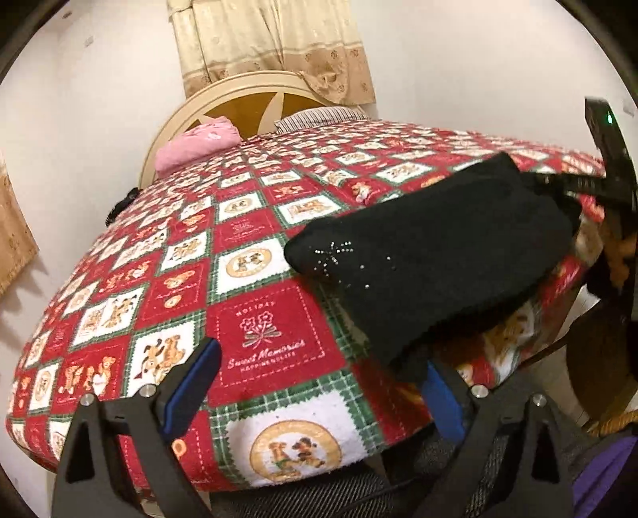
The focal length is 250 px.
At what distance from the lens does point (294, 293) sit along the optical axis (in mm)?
201

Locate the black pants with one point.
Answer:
(431, 254)

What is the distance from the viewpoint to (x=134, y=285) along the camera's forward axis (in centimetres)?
27.9

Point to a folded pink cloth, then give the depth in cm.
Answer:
(195, 145), 121.2 cm

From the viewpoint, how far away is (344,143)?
0.70 m

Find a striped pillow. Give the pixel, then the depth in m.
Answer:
(319, 117), 1.397 m

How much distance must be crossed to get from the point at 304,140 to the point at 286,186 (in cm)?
59.1

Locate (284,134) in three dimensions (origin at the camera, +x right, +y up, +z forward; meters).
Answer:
(-0.164, 0.828, 1.292)

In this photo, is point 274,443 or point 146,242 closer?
point 274,443

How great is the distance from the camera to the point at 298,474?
103 mm

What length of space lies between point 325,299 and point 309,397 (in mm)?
80

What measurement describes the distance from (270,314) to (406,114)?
7.733 feet

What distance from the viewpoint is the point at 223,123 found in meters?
1.35

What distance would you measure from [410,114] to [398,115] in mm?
129

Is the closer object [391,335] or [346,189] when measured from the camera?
[391,335]

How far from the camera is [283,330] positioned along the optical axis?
0.566 ft

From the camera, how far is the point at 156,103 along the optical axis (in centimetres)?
125.0

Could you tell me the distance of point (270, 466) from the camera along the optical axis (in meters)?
0.10

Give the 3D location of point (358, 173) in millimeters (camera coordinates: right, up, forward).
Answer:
(85, 183, 419)

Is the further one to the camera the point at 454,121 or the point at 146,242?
the point at 454,121
